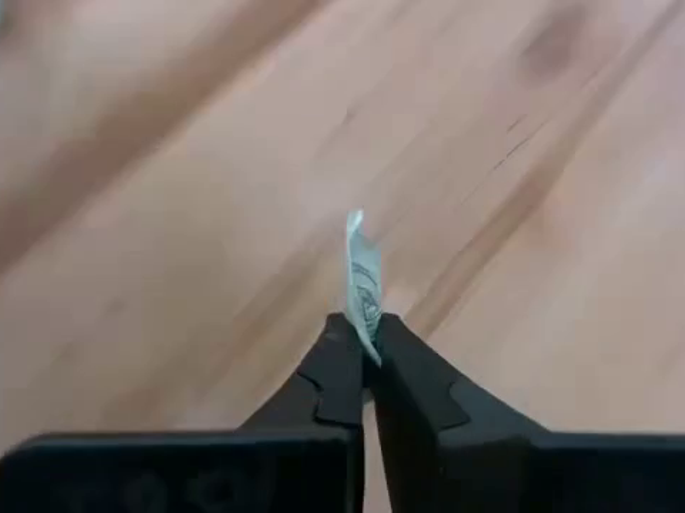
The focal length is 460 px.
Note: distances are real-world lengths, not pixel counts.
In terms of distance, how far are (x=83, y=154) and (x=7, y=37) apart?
3.7 cm

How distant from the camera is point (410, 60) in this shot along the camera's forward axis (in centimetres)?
15.9

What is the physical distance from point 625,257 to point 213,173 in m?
0.156

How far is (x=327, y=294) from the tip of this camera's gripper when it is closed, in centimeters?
3.7

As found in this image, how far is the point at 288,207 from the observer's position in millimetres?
142

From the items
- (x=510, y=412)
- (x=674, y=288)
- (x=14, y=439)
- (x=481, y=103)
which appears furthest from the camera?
(x=674, y=288)

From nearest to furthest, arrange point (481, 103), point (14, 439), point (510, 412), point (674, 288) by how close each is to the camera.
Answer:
point (510, 412) → point (14, 439) → point (481, 103) → point (674, 288)

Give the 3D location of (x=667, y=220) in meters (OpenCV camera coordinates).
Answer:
(0.130, -0.015, 0.188)

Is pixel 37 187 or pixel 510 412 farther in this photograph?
pixel 37 187

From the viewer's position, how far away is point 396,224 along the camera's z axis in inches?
6.01

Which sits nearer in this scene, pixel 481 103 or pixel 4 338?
pixel 4 338

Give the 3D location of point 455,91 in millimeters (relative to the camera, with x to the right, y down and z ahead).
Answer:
(40, -58, 163)

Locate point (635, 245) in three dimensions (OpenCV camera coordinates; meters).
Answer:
(0.114, -0.004, 0.182)

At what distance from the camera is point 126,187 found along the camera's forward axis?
12.9 centimetres

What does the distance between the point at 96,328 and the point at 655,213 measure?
20.5 centimetres

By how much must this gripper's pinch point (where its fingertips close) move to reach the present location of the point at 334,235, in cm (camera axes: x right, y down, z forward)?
(-0.9, -2.7, 3.6)

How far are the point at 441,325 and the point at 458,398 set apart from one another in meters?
0.089

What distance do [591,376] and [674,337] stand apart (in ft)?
0.142

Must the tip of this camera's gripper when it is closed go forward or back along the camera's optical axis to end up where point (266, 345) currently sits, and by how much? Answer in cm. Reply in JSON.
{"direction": "forward", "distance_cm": 2.7}

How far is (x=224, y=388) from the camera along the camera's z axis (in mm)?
132

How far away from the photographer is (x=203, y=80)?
137 millimetres

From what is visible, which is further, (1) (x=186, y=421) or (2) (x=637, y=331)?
(2) (x=637, y=331)

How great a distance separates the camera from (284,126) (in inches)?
5.66

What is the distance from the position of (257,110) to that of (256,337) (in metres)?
0.069

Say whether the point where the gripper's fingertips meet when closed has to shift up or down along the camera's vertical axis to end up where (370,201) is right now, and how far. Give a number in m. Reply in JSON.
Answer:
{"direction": "up", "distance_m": 0.038}

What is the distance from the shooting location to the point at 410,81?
0.158m

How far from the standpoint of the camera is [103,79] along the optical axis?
129 millimetres
